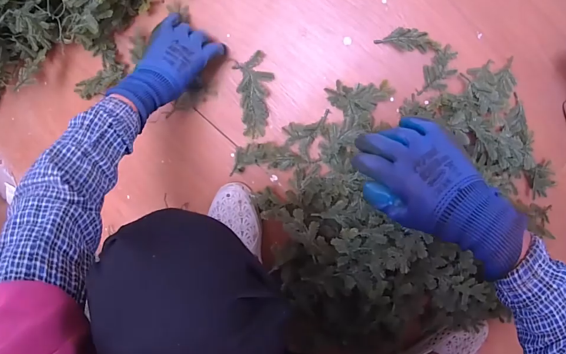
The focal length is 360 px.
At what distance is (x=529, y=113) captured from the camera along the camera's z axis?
18.09 inches

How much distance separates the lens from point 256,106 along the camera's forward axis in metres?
0.53

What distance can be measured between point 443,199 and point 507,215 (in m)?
0.06

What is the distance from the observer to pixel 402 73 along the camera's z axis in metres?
0.49

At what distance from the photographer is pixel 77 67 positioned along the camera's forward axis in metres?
0.58

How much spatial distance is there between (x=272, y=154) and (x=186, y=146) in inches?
5.81

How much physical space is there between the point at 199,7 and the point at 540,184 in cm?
60.7

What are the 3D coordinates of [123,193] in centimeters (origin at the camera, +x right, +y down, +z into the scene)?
(-29.5, 3.4, 63.0)

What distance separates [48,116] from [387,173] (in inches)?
25.79

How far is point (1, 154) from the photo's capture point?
688 millimetres

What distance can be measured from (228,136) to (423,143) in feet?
1.05

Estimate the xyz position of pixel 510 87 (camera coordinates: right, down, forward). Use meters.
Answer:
(0.344, -0.128, 0.454)

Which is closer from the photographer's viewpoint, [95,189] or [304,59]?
[95,189]

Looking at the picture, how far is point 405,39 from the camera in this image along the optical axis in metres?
0.46

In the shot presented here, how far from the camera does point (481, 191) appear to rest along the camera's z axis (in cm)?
27.9

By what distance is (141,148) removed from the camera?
1.962 feet

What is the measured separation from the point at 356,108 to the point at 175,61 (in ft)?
0.82

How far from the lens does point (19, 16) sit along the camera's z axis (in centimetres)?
42.9

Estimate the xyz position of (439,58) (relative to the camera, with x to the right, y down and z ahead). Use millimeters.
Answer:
(223, -164, 459)
